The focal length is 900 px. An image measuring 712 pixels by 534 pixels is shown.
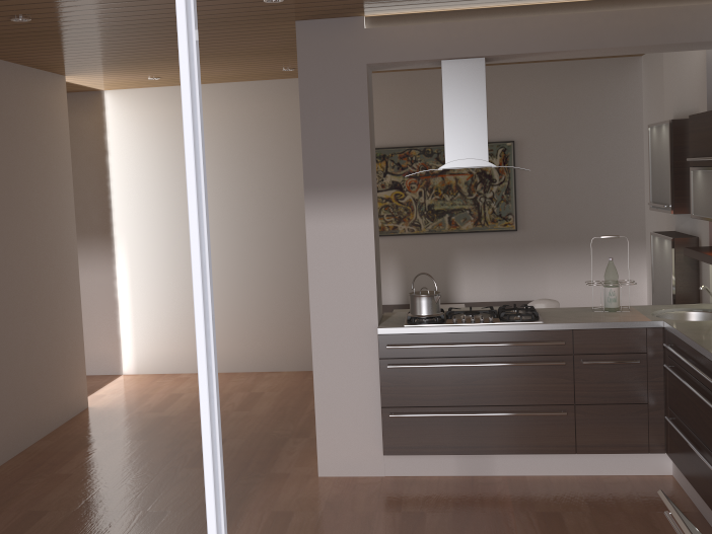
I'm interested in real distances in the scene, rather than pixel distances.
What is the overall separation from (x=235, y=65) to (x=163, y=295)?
98.9 inches

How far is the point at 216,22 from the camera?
5.07 metres

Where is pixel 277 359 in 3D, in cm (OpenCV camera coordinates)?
(-74, 86, 841)

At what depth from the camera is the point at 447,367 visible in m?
5.21

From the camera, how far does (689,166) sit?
5.74m

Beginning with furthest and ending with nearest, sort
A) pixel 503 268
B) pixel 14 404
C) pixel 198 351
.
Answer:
pixel 503 268
pixel 14 404
pixel 198 351

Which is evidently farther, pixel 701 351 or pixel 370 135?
pixel 370 135

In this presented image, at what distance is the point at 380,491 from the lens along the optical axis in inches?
202

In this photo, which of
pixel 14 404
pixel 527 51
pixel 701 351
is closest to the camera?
pixel 701 351

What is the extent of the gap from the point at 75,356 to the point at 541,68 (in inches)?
183

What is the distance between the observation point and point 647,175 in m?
7.80

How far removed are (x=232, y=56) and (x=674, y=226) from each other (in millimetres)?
3360

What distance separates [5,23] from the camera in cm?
475

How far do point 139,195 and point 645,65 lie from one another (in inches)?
183

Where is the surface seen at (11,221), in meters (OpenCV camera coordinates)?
(-2.38, -0.31, 6.12)

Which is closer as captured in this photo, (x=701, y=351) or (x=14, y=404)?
(x=701, y=351)

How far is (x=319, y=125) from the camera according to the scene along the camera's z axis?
5.21 meters

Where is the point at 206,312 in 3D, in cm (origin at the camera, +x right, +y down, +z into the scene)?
(-31, 10, 188)

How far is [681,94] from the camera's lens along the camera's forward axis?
604cm

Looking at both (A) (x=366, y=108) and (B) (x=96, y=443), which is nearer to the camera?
(A) (x=366, y=108)

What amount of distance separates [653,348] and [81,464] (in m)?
3.63

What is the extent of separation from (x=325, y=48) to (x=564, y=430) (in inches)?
102

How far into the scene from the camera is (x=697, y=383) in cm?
444
